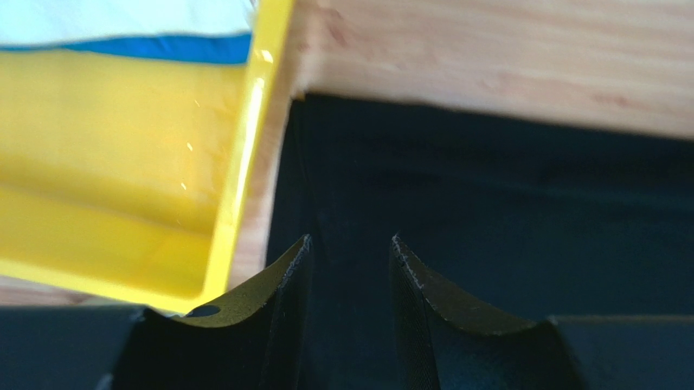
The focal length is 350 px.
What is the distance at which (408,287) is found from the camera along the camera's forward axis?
0.097 meters

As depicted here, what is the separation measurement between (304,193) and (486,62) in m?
0.140

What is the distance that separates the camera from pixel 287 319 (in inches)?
3.51

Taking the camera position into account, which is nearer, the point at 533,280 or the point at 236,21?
the point at 236,21

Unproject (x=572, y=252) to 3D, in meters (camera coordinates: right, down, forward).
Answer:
(0.168, 0.041, 0.266)

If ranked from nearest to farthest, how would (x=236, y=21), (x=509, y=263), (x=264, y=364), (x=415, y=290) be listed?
(x=264, y=364)
(x=415, y=290)
(x=236, y=21)
(x=509, y=263)

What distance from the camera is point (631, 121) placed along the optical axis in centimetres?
22.9

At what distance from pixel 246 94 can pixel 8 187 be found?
191 mm

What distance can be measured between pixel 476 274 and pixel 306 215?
0.138m

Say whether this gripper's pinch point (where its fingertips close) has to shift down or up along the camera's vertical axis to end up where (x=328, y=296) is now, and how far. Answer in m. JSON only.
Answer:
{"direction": "down", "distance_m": 0.057}

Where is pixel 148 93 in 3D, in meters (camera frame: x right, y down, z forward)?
(-0.120, -0.062, 0.206)

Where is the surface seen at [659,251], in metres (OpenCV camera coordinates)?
(0.238, 0.041, 0.269)

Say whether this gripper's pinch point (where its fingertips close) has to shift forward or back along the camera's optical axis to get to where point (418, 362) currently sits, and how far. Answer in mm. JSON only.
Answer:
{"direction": "back", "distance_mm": 68}

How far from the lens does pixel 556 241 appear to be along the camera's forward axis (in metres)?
0.262

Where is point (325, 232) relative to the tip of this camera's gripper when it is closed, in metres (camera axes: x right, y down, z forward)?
(-0.018, 0.005, 0.100)

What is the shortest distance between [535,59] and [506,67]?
0.018m

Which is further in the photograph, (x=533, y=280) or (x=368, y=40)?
(x=533, y=280)

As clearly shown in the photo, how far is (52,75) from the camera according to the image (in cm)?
20.0

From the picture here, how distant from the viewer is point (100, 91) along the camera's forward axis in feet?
0.671

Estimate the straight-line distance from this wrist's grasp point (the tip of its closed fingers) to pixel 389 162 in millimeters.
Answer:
96

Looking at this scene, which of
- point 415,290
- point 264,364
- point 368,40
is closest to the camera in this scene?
point 264,364

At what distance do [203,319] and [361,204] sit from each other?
18.3 cm

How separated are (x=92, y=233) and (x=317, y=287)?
0.151 metres

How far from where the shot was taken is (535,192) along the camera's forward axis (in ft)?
0.805

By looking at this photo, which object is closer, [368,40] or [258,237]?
[368,40]

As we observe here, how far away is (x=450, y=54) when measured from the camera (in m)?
0.208

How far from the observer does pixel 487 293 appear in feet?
0.910
